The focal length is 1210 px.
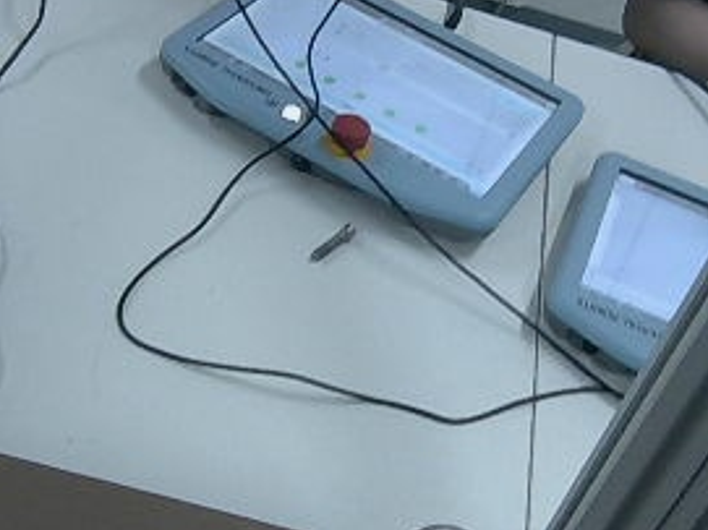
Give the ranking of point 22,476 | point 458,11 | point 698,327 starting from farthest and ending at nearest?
point 458,11 > point 22,476 > point 698,327

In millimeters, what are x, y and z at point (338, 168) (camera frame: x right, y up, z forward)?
(-11, 72, 907)

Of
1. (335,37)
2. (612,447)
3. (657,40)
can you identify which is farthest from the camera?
(657,40)

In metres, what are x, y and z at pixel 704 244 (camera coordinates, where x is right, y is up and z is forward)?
(0.274, 0.016, 0.939)

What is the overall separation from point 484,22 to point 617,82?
0.139 metres

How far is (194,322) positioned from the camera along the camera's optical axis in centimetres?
79.9

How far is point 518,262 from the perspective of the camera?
3.019 feet

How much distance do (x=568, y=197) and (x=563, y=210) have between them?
2.2cm

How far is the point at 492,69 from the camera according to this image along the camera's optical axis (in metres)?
1.042

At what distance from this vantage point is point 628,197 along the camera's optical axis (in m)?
0.962

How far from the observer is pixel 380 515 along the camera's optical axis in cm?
72.1

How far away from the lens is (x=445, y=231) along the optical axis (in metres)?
0.923

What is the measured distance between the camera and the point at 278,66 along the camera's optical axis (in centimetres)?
97.3

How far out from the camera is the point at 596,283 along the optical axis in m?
0.875

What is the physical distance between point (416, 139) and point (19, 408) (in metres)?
0.383

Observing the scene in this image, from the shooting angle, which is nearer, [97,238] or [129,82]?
[97,238]

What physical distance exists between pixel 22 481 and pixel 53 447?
0.490 ft

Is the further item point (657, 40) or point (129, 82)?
point (657, 40)

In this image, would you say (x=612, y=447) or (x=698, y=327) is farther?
(x=612, y=447)

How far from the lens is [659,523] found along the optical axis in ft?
1.602

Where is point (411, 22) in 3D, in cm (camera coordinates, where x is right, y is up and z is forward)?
(5.1, 21.3, 106.6)

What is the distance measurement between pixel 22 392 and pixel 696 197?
0.554 meters

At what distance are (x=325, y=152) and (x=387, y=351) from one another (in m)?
0.174
